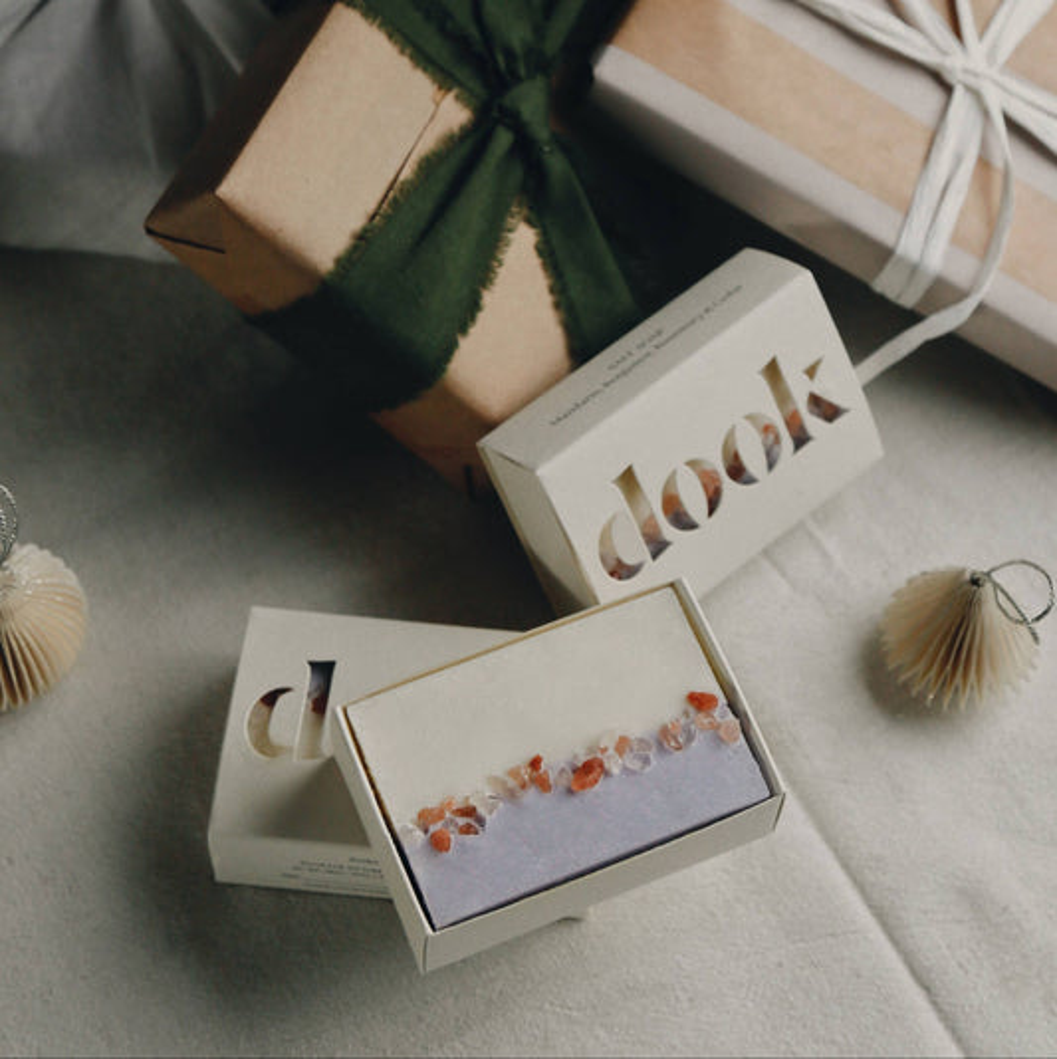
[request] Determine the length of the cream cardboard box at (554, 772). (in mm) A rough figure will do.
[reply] It comes to about 89 mm.
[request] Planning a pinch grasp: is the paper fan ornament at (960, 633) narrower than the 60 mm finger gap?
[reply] Yes
